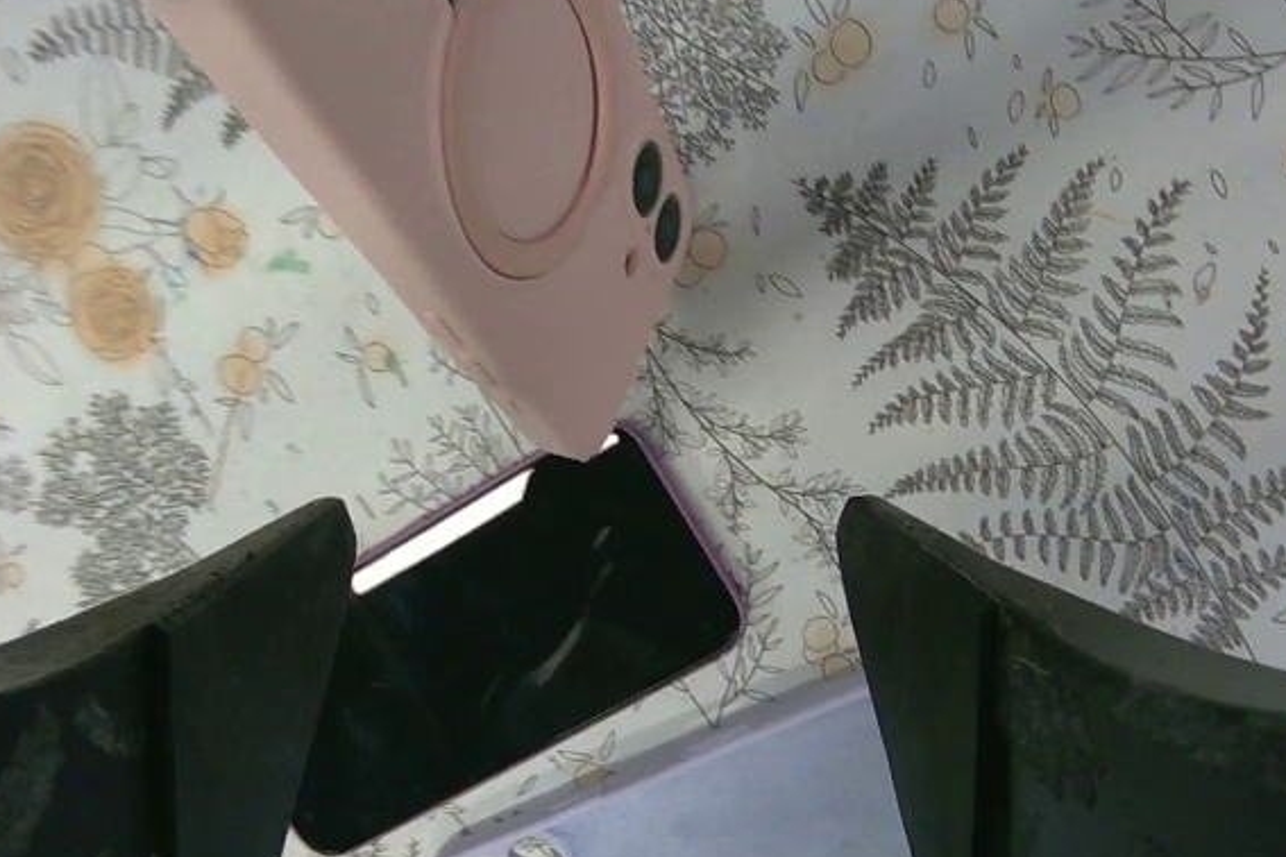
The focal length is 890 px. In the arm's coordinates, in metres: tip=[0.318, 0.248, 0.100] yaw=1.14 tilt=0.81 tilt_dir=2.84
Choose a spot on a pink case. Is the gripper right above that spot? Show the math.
Pink case: pixel (404, 14)
Where the gripper would land: (636, 463)
Offset right in the picture ~ -0.018 m
Offset up in the picture ~ 0.073 m
Picture right, in the arm's axes = (cos(yaw), sin(yaw)) = (cos(1.14), sin(1.14)) = (0.418, 0.909)
Picture up, in the arm's axes = (-sin(yaw), cos(yaw)) = (-0.909, 0.418)
Move = offset right * picture right + offset up * picture up = -0.018 * (0.418, 0.909) + 0.073 * (-0.909, 0.418) = (-0.074, 0.014) m
New position = tip + move = (0.318, 0.248) + (-0.074, 0.014) = (0.244, 0.262) m
Length of the move = sqrt((-0.074)**2 + 0.014**2) = 0.075 m
Lined up (within 0.02 m)? 0.075 >= 0.02, so no
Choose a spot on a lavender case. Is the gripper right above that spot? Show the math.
Lavender case: pixel (749, 830)
Where the gripper would land: (636, 463)
Offset right in the picture ~ 0.029 m
Offset up in the picture ~ -0.102 m
Picture right, in the arm's axes = (cos(yaw), sin(yaw)) = (cos(1.14), sin(1.14)) = (0.418, 0.909)
Picture up, in the arm's axes = (-sin(yaw), cos(yaw)) = (-0.909, 0.418)
Move = offset right * picture right + offset up * picture up = 0.029 * (0.418, 0.909) + (-0.102) * (-0.909, 0.418) = (0.105, -0.016) m
New position = tip + move = (0.318, 0.248) + (0.105, -0.016) = (0.423, 0.232) m
Length of the move = sqrt(0.105**2 + (-0.016)**2) = 0.106 m
Lined up (within 0.02 m)? 0.106 >= 0.02, so no
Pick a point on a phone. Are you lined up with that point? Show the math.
Phone: pixel (561, 592)
Where the gripper would land: (636, 463)
Offset right in the picture ~ -0.020 m
Offset up in the picture ~ -0.035 m
Picture right, in the arm's axes = (cos(yaw), sin(yaw)) = (cos(1.14), sin(1.14)) = (0.418, 0.909)
Picture up, in the arm's axes = (-sin(yaw), cos(yaw)) = (-0.909, 0.418)
Move = offset right * picture right + offset up * picture up = -0.020 * (0.418, 0.909) + (-0.035) * (-0.909, 0.418) = (0.023, -0.033) m
New position = tip + move = (0.318, 0.248) + (0.023, -0.033) = (0.341, 0.215) m
Length of the move = sqrt(0.023**2 + (-0.033)**2) = 0.040 m
Lined up (within 0.02 m)? 0.040 >= 0.02, so no
